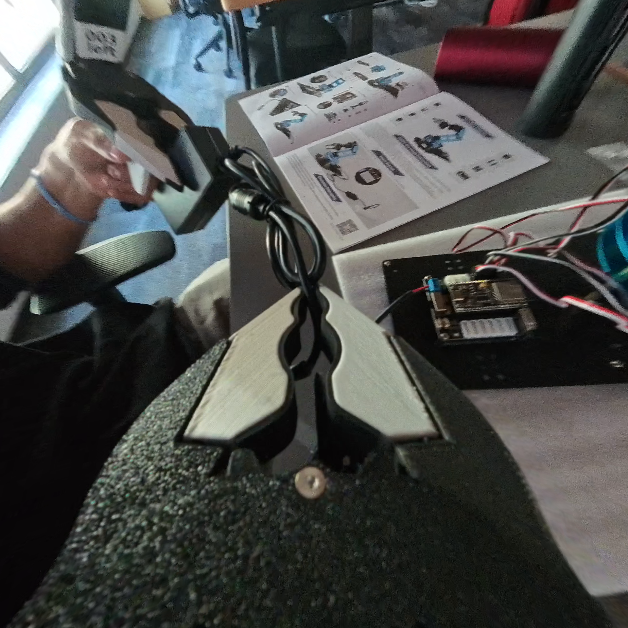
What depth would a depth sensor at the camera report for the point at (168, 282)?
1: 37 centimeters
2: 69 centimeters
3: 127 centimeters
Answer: 3
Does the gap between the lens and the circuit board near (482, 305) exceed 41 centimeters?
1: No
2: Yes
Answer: 1
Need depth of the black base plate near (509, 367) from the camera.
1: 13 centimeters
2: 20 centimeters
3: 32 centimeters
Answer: 2
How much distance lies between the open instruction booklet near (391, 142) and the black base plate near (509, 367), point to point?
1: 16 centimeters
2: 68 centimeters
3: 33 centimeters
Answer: 3
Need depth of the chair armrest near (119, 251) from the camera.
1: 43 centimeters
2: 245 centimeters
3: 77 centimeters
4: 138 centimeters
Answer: 1
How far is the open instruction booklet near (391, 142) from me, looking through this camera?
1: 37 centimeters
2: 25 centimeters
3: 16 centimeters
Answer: 1
